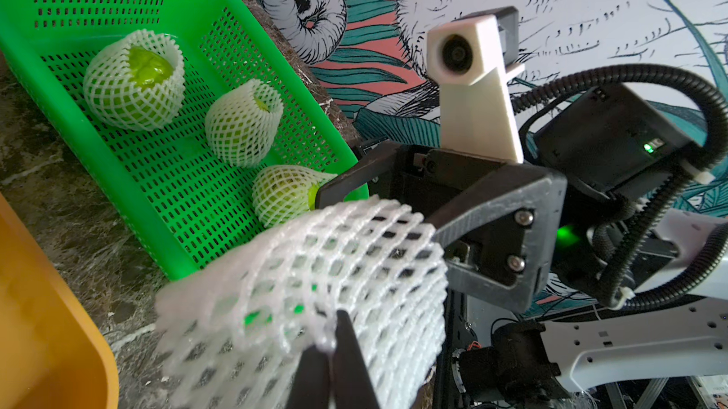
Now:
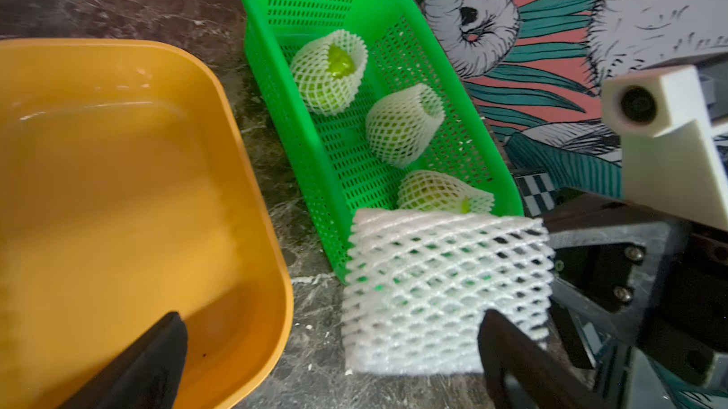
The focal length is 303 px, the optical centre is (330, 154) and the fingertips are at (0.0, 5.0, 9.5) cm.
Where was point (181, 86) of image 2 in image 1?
out of view
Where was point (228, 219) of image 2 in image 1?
[12, 297]
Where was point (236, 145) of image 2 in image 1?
out of view
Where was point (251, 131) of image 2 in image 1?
[38, 169]
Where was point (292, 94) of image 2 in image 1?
[68, 117]
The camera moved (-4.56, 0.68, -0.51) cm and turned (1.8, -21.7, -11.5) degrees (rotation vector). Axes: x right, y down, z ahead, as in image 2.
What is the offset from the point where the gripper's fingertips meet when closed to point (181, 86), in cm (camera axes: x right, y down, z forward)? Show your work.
In image 1: out of view, so can't triangulate
Depth ≈ 26.7 cm
Right of the camera ≈ -13.1 cm
Down from the camera ≈ -5.6 cm
Offset = (right, down, depth) - fingertips = (-13.1, -5.6, 26.7) - (0.0, 5.0, 9.5) = (-13.1, -10.6, 17.2) cm
Would the fingertips close on that exact spot? no
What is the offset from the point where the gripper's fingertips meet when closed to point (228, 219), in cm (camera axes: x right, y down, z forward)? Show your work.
In image 1: (12, 297)
Lens distortion: small
With the camera's turn undone = (12, 297) rotated by (-1.8, 21.7, 11.5) degrees = (173, 230)
Disparity in x = 173 - 228 = -55 px
Pixels from centre = 173 - 330 = -157 px
Depth = (focal length · move right - pixels from centre · move ahead) / disparity = (303 · (-4.56) - (-157) · (-0.51)) / (-55) = (-1381.68 - 80.07) / (-55) = -1461.75 / (-55) = 26.6 cm
Right of the camera ≈ -8.9 cm
Down from the camera ≈ 5.3 cm
Offset = (right, down, depth) - fingertips = (-8.9, 5.3, 26.6) - (0.0, 5.0, 9.5) = (-8.9, 0.3, 17.1) cm
Would the fingertips close on that exact spot? no
